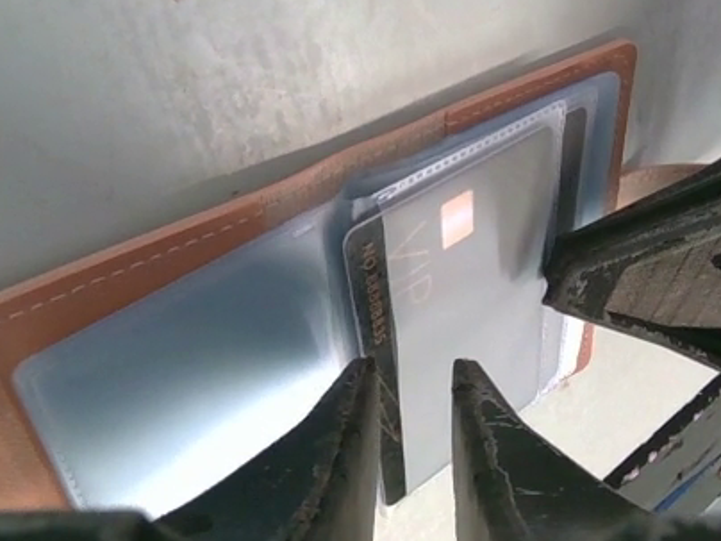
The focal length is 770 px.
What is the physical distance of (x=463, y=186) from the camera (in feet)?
0.518

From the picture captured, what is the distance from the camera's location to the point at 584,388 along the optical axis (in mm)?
256

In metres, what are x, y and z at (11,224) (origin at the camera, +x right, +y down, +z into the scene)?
(-0.048, -0.006, 0.111)

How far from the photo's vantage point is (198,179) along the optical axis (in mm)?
125

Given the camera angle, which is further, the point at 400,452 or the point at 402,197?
the point at 400,452

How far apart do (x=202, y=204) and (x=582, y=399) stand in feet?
0.576

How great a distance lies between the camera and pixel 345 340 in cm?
16.1

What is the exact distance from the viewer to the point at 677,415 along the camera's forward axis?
1.103 feet

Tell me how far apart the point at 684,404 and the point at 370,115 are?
26.0 cm

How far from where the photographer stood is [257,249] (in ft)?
0.452

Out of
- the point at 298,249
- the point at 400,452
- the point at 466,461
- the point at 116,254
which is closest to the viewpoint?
the point at 466,461

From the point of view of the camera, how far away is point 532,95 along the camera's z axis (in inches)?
6.31

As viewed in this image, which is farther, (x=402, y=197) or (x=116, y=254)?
(x=402, y=197)

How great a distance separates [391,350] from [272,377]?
2.8 centimetres

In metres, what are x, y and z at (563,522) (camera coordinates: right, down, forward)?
(0.019, 0.024, 0.070)

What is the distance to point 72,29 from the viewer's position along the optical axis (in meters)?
0.103

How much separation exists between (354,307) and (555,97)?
0.063 m

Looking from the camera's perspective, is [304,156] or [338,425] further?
[304,156]

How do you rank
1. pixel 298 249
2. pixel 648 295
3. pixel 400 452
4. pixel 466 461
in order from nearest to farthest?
pixel 466 461 < pixel 298 249 < pixel 648 295 < pixel 400 452

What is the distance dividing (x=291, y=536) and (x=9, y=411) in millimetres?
73

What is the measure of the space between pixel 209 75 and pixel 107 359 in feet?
0.160

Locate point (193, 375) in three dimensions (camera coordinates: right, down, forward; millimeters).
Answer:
(-30, 19, 140)

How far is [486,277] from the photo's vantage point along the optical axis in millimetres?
176
